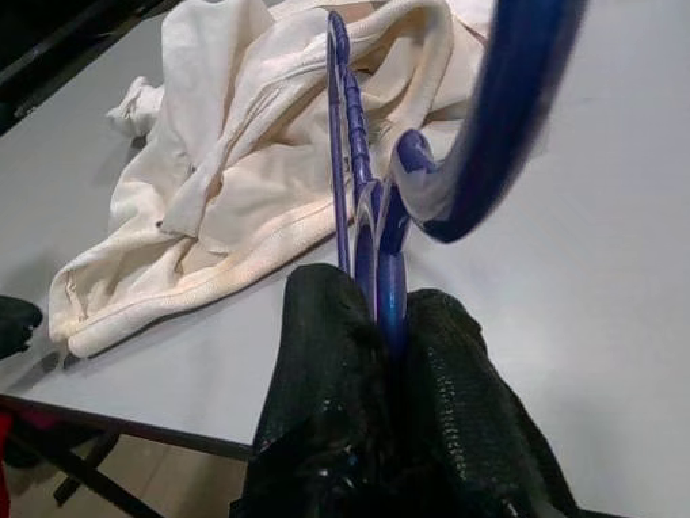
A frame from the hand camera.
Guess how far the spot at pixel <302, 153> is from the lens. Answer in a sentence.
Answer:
I'd say 11.1 inches.
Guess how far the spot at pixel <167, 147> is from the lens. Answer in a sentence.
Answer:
I'd say 12.8 inches.
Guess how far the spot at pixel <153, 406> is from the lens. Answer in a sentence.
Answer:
I'd say 9.0 inches.
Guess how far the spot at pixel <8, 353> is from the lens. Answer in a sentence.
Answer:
I'd say 10.8 inches.
